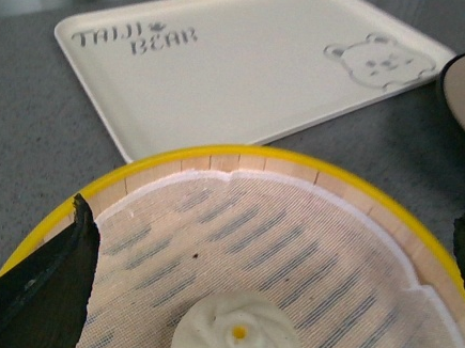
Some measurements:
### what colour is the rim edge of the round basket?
The rim edge is yellow.

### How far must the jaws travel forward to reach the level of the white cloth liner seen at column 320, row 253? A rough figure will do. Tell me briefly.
Close to 0.11 m.

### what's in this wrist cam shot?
A round steamer-like basket with a pale slatted base holds a white swirled bun, with a cream tray printed with a bear face behind it on a dark grey surface.

